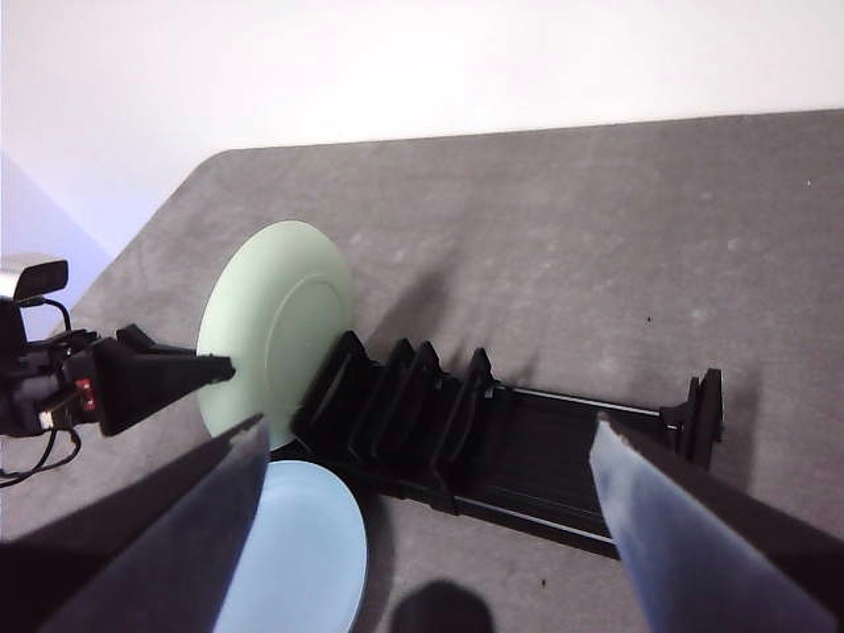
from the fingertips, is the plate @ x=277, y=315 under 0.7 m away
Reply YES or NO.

YES

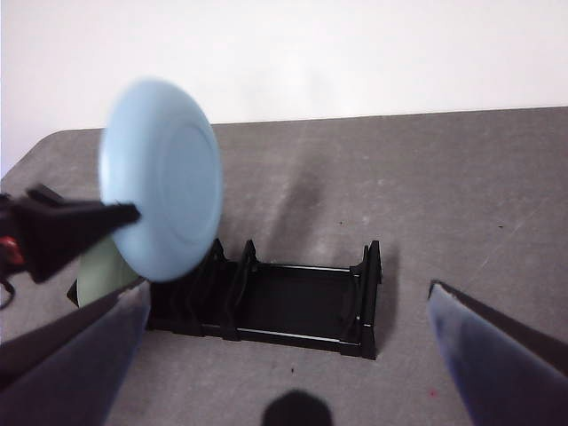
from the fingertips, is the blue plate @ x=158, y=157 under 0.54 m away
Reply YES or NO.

YES

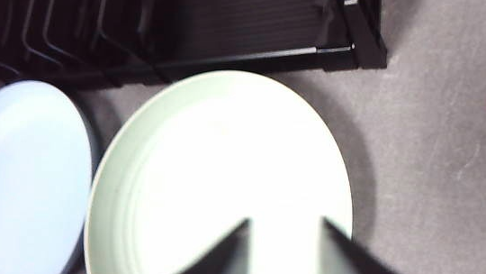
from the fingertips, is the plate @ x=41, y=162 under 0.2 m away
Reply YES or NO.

NO

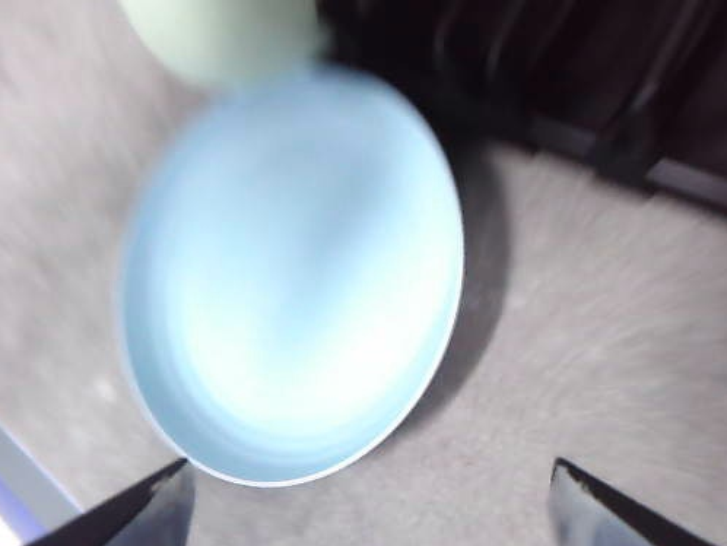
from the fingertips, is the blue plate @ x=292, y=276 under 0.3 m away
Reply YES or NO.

YES

